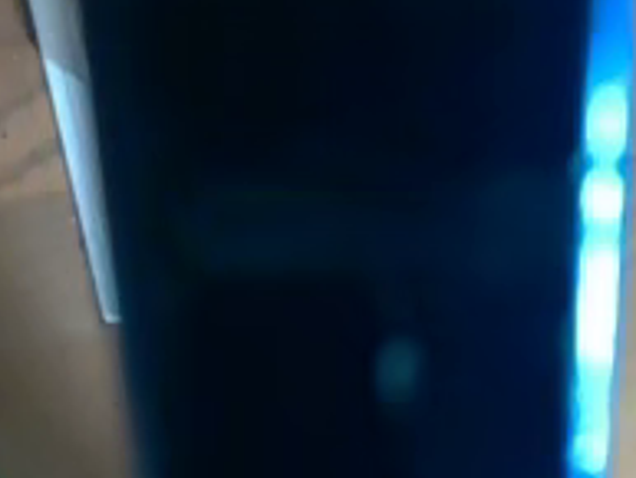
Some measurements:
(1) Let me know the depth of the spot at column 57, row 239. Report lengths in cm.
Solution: Its depth is about 46.8 cm.
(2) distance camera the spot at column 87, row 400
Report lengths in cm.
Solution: Its depth is about 46.5 cm.
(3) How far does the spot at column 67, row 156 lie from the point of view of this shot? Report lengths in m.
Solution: Close to 0.480 m.
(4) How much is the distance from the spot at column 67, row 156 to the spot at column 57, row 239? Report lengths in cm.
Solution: Around 3.8 cm.
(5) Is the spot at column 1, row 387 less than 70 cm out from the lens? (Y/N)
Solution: Y
